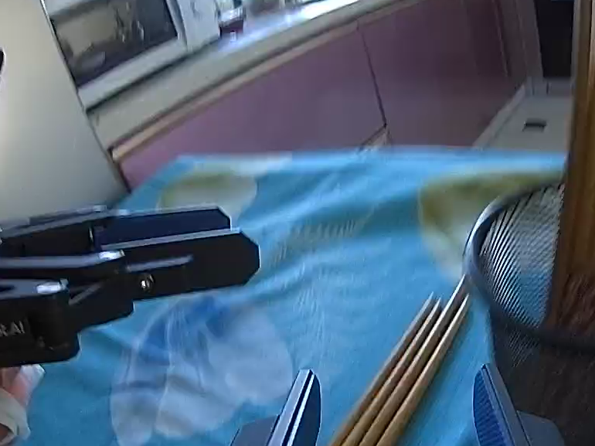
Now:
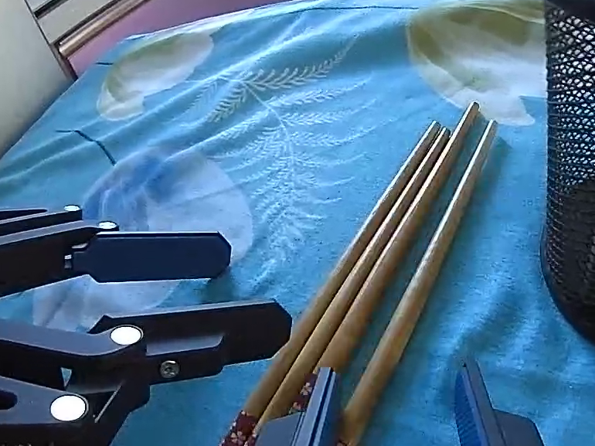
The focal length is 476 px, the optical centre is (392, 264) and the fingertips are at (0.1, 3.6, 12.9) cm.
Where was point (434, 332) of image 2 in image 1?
out of view
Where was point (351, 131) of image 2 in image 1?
[370, 295]
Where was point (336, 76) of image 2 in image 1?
[361, 238]
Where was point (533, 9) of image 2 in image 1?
[521, 182]
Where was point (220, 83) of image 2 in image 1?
[265, 233]
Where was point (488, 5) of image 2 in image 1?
[488, 177]
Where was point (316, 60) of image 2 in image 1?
[344, 221]
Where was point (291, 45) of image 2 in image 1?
[324, 205]
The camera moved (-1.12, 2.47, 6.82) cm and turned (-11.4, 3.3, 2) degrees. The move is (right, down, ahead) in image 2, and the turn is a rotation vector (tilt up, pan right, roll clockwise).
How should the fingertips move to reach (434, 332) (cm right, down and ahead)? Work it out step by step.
Same point in image 1: out of view, so can't triangulate
Depth ≈ 13.9 cm
Right of the camera = (x - centre x) × depth / focal length = (434 - 392) × 13.9 / 476 = 1.2 cm
Down from the camera = (y - centre y) × depth / focal length = (332 - 264) × 13.9 / 476 = 2.0 cm
From the fingertips = (right, down, depth) - fingertips = (1.2, 2.0, 13.9) - (0.1, 3.6, 12.9) = (1.1, -1.6, 1.0) cm
Between the fingers? maybe
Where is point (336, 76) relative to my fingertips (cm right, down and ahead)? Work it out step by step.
Same point in image 1: (361, 238)
Lens distortion: too large to triangulate
Depth ≈ 25.4 cm
Right of the camera ≈ -3.2 cm
Down from the camera ≈ -10.7 cm
From the fingertips = (right, down, depth) - fingertips = (-3.2, -10.7, 25.4) - (0.1, 3.6, 12.9) = (-3.3, -14.3, 12.5) cm
Between the fingers? no
